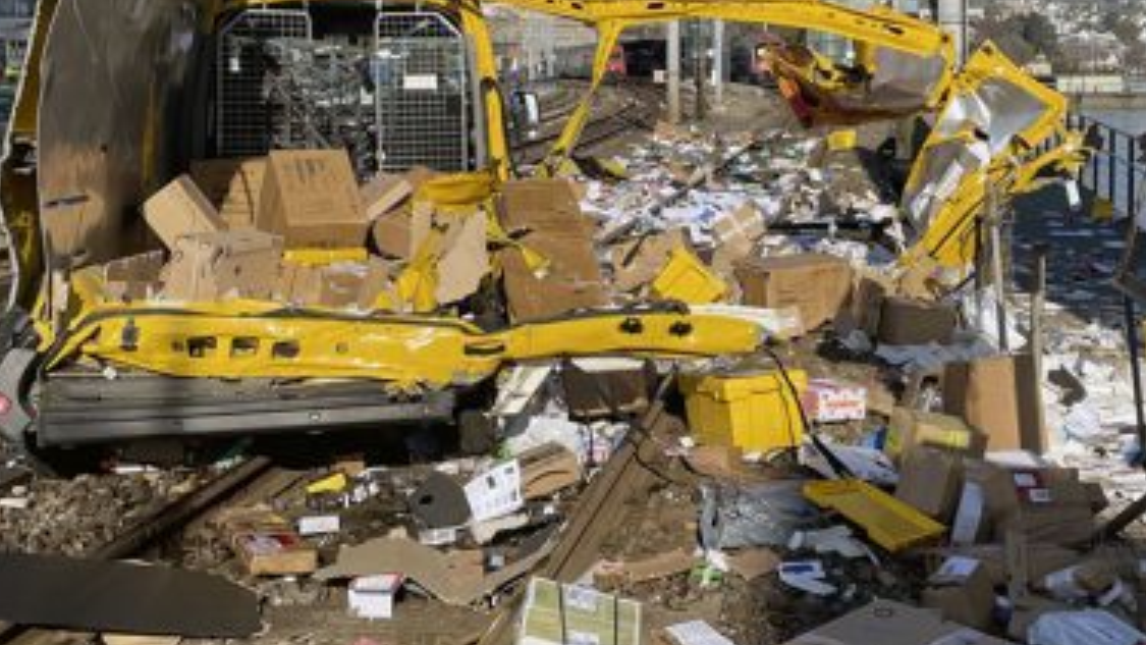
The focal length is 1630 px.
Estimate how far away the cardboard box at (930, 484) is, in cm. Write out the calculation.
Edge pixels: (932, 446), (932, 517)
True span ≈ 28.5 cm
Span in pixels = 517 − 446 = 71 px
Depth = focal length × true span ÷ span in pixels = 1630 × 28.5 ÷ 71 = 654.3 cm
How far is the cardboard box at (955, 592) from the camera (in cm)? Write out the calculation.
Edge pixels: (962, 553), (962, 625)
True span ≈ 23.0 cm
Span in pixels = 625 − 553 = 72 px
Depth = focal length × true span ÷ span in pixels = 1630 × 23.0 ÷ 72 = 520.7 cm
